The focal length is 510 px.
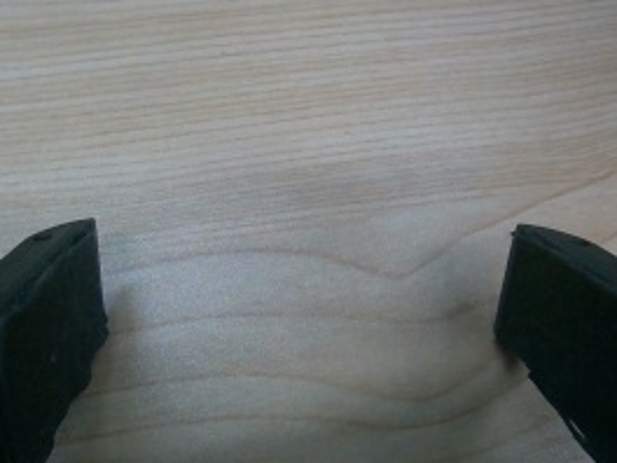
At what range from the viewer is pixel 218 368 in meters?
0.109

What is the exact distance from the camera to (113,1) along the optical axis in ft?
0.485

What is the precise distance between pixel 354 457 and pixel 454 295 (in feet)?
0.143

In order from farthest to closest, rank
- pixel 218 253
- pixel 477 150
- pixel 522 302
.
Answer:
pixel 477 150 → pixel 218 253 → pixel 522 302

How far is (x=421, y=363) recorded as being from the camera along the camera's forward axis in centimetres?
11.5

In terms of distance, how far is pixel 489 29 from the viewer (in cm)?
16.0

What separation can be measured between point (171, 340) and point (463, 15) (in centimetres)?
13.0

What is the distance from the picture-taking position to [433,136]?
141 mm

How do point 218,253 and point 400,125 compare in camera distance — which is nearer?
point 218,253

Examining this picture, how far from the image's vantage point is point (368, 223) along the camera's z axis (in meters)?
0.128

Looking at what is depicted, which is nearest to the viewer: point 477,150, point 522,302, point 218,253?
point 522,302

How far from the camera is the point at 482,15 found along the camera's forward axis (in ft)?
0.533

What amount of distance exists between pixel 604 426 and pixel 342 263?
61 millimetres

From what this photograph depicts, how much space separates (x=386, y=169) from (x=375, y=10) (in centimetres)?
5.6

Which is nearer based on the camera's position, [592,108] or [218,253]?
[218,253]

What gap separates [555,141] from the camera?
14.5cm

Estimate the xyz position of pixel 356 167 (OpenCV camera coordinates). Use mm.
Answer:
(12, -17, 134)

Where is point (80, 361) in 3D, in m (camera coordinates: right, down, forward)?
(-0.039, 0.022, 0.082)

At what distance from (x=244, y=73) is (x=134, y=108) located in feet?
0.105

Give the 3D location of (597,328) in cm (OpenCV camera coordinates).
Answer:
(4.2, 1.4, 7.8)

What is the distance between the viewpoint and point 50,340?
2.86 inches

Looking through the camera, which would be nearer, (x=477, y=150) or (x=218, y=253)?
(x=218, y=253)
